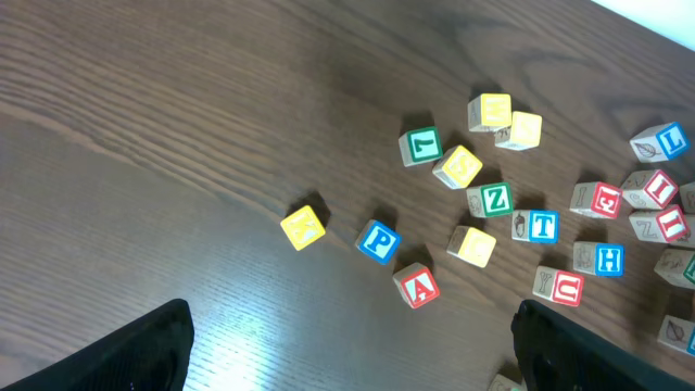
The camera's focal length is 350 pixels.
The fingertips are 25 cm off the table.
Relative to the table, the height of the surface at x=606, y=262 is 3 cm.
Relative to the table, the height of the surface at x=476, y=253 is 3 cm.
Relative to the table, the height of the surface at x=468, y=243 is 3 cm.
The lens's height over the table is 35 cm.
